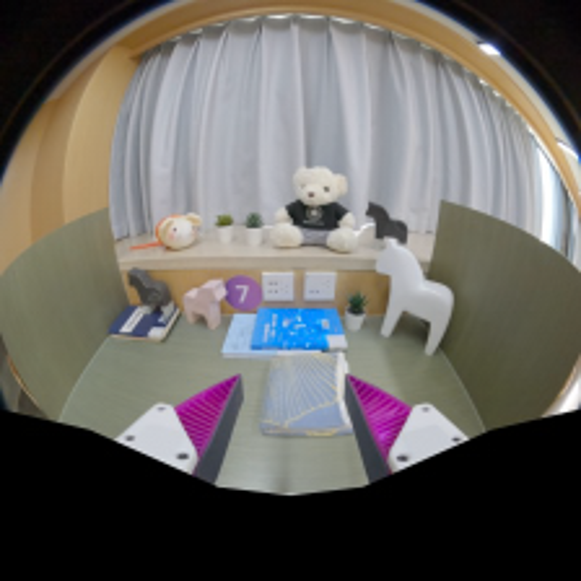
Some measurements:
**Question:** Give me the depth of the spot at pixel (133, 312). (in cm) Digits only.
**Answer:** 64.2

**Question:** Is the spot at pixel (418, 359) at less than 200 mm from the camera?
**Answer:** no

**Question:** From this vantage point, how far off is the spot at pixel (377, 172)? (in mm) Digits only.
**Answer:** 908

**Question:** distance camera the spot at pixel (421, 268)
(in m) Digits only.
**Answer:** 0.621

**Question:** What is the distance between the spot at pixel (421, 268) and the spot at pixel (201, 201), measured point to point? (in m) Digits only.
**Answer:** 0.859

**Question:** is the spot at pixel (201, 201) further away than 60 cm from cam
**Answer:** yes

